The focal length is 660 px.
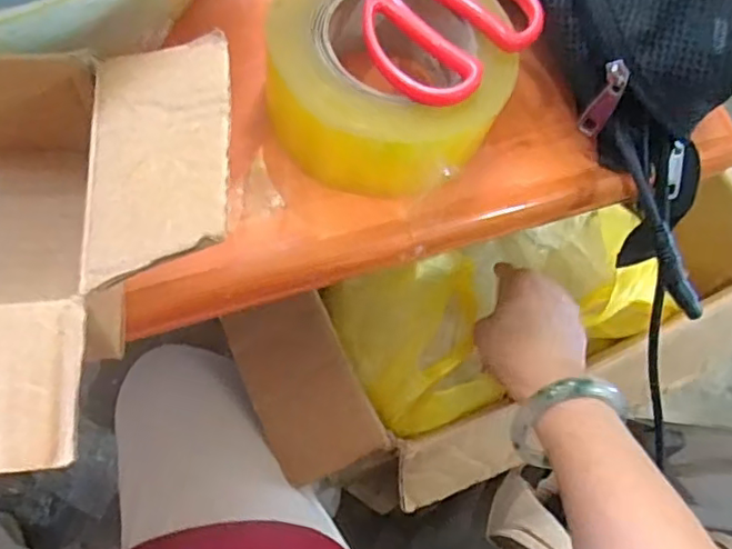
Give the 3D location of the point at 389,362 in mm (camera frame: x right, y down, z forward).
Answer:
(17, 64, 484)

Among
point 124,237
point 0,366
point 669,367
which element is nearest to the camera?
point 0,366

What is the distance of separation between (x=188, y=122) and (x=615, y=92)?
21.7cm

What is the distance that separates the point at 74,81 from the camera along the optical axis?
277 millimetres

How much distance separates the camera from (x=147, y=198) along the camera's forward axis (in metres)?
0.238

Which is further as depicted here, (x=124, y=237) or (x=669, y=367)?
(x=669, y=367)

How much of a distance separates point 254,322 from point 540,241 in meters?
0.232

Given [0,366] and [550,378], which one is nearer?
[0,366]

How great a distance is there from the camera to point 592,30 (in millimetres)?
333

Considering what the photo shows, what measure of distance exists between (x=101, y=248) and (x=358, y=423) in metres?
0.262

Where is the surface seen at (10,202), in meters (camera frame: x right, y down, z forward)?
(-0.165, -0.033, 0.302)

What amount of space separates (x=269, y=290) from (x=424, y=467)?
0.687 ft

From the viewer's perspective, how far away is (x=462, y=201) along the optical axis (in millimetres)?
350

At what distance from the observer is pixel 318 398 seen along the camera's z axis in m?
0.461

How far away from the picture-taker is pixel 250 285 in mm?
320

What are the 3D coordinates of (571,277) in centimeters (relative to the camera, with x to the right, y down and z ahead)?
(17.8, 0.2, 58.0)

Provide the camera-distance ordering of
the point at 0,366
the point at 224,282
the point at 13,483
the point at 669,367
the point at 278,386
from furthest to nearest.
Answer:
the point at 13,483, the point at 669,367, the point at 278,386, the point at 224,282, the point at 0,366

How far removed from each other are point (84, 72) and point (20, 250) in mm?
85

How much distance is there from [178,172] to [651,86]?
23.8 cm

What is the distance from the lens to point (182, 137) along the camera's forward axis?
0.811 feet

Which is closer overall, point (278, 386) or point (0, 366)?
point (0, 366)

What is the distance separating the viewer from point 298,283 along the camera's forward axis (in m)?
0.331

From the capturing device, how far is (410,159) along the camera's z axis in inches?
12.15
